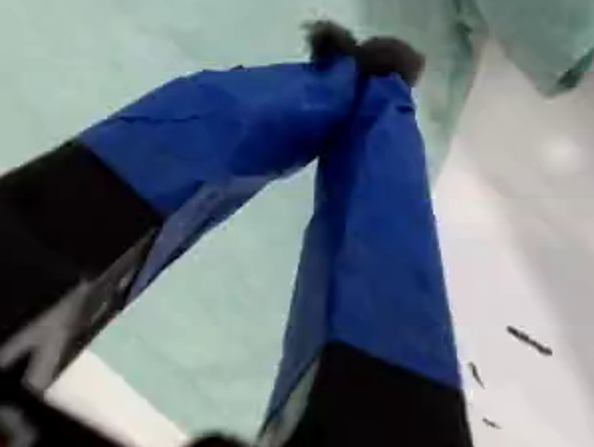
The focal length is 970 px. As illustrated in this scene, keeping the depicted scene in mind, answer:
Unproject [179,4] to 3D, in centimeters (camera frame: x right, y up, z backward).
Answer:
(-4.3, 8.0, -35.3)

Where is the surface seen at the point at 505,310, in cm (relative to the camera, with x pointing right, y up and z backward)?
(7.1, -3.0, -33.4)

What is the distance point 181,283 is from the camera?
40.4 cm

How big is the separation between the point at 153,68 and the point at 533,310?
16.6 centimetres

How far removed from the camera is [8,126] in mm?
417

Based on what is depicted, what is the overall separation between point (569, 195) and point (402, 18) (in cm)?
7.8

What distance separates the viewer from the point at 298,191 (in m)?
0.361

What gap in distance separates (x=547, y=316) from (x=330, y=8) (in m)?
0.127

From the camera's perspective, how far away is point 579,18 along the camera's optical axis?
10.63 inches

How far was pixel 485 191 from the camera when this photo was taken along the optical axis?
0.322 meters

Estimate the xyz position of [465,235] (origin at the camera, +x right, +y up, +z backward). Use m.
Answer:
(0.058, -0.004, -0.331)

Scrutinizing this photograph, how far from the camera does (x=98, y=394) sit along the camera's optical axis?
1.472 ft

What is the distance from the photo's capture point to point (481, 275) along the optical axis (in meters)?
0.334

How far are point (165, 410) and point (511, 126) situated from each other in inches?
8.15

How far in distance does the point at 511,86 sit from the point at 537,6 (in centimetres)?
3.4

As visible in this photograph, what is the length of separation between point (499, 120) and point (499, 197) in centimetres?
2.7

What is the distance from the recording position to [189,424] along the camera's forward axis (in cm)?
42.8

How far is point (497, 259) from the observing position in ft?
1.078
